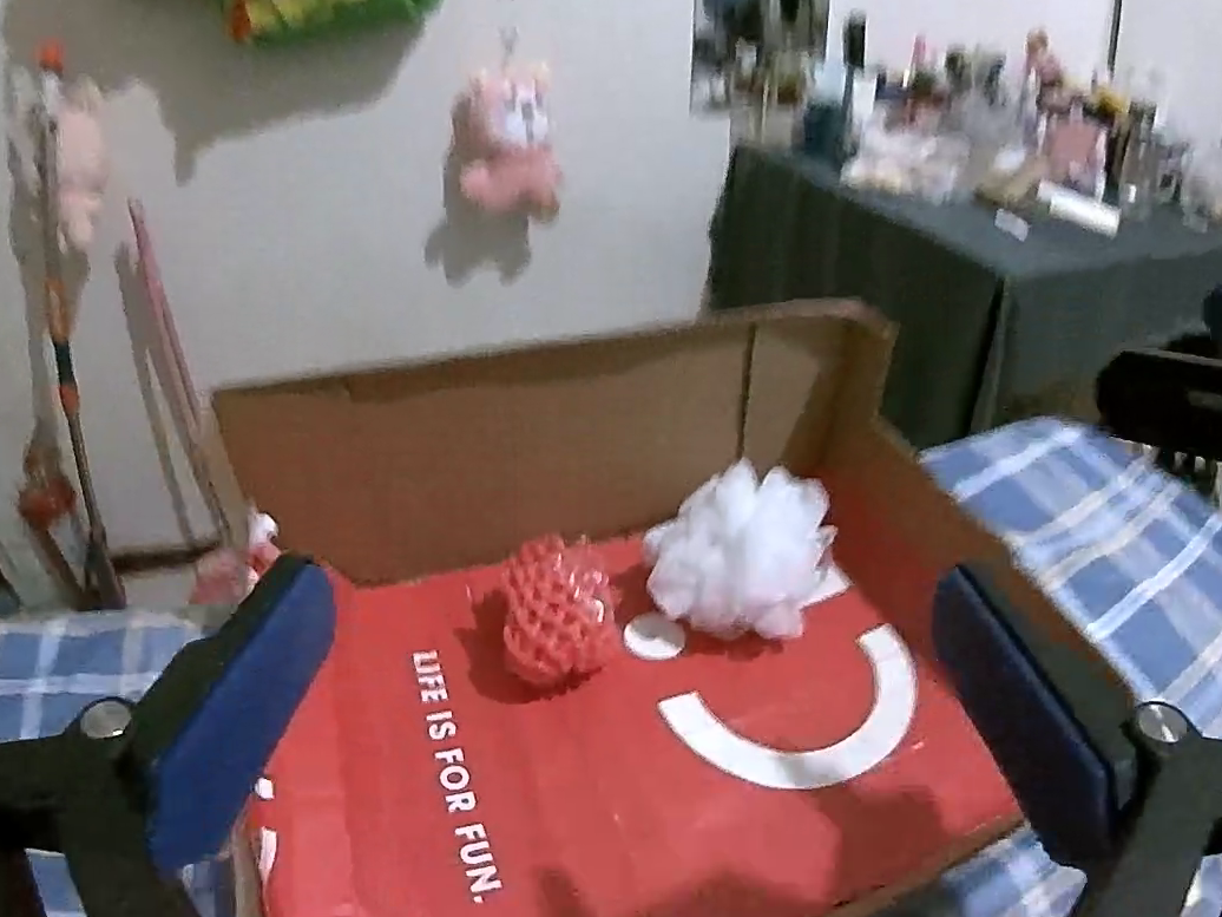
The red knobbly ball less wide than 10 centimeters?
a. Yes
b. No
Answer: a
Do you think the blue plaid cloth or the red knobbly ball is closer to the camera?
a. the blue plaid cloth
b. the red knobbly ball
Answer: b
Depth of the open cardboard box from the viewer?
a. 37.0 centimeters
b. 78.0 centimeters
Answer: a
